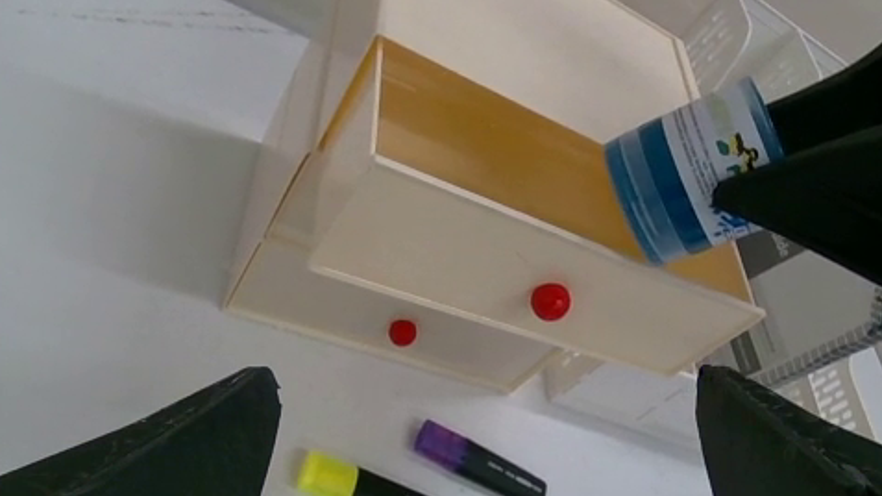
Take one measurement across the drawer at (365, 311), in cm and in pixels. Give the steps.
Physical size ~ 22.1 cm
Edge pixels: (247, 274), (542, 366)
Apparent size = sqrt((542 - 247)**2 + (366 - 274)**2) = 309 px
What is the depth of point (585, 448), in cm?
59.1
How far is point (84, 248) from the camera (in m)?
0.444
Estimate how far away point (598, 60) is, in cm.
42.8
